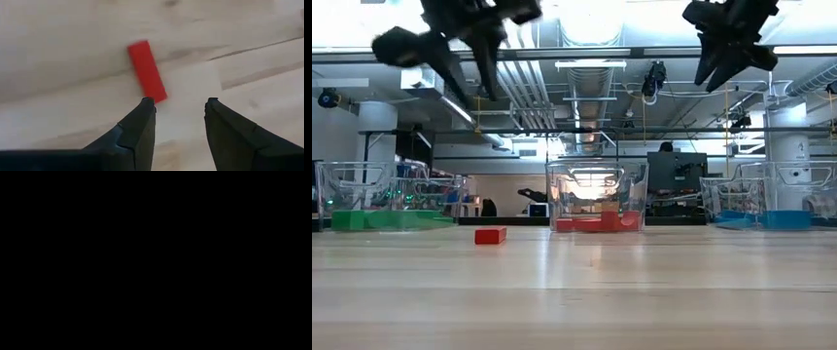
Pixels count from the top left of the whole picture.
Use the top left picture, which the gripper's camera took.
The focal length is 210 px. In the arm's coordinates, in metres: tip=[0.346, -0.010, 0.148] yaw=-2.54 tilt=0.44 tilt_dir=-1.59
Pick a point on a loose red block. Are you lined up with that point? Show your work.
Loose red block: at (146, 71)
Spot straight below the gripper: (138, 86)
Error right in the picture ≈ 0.008 m
Error up in the picture ≈ 0.019 m
Picture right, in the arm's axes = (cos(yaw), sin(yaw)) = (cos(-2.54), sin(-2.54)) = (-0.824, -0.566)
Picture up, in the arm's axes = (-sin(yaw), cos(yaw)) = (0.566, -0.824)
Move = error right × picture right + error up × picture up = 0.008 × (-0.824, -0.566) + 0.019 × (0.566, -0.824) = (0.004, -0.020) m
Goal = tip + move = (0.346, -0.010) + (0.004, -0.020) = (0.350, -0.030) m
Length of the move = √(0.004² + (-0.020)²) = 0.02040 m
Lined up (within 0.02 m)? 0.02040 ≥ 0.02, so no
